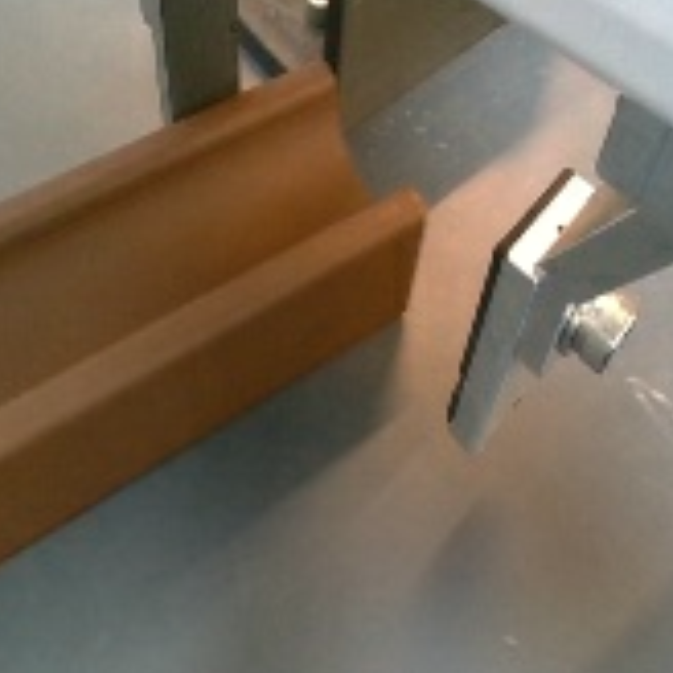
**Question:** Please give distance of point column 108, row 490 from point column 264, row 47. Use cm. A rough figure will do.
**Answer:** 12 cm

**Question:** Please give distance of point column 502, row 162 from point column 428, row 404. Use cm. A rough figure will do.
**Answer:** 7 cm

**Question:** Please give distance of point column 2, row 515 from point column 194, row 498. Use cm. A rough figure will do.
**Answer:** 4 cm

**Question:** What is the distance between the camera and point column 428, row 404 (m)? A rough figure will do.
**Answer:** 0.16 m

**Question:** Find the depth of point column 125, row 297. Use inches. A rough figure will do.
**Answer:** 6 in

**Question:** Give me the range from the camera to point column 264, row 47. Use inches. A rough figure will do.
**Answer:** 8 in

